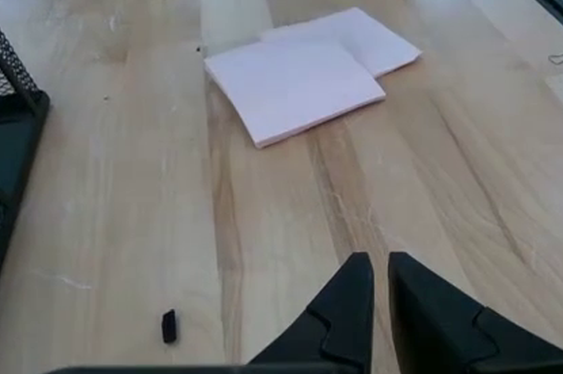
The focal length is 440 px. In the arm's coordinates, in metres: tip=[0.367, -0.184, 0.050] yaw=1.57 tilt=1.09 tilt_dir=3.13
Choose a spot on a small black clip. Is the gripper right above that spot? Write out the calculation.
Small black clip: pixel (170, 328)
Going straight down, the gripper lands at: (360, 357)
Offset right in the image: about -0.068 m
Offset up in the image: about 0.011 m
Image right, in the arm's axes = (cos(yaw), sin(yaw)) = (cos(1.57), sin(1.57)) = (0.001, 1.000)
Image up, in the arm's axes = (-sin(yaw), cos(yaw)) = (-1.000, 0.001)
Move = offset right * image right + offset up * image up = -0.068 * (0.001, 1.000) + 0.011 * (-1.000, 0.001) = (-0.011, -0.068) m
Goal = tip + move = (0.367, -0.184) + (-0.011, -0.068) = (0.356, -0.252) m
Distance to move = sqrt((-0.011)^2 + (-0.068)^2) = 0.069 m
Lined up (within 0.02 m)? 0.069 >= 0.02, so no
